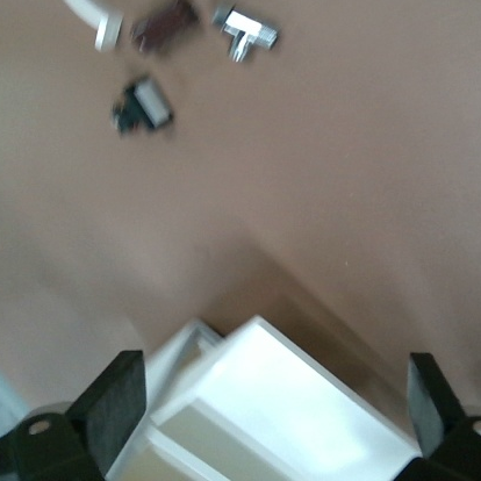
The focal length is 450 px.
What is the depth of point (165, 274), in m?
0.576
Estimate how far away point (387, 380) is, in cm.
57.2
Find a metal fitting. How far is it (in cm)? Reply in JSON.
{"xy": [250, 33], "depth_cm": 39.3}
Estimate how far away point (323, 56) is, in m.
0.406
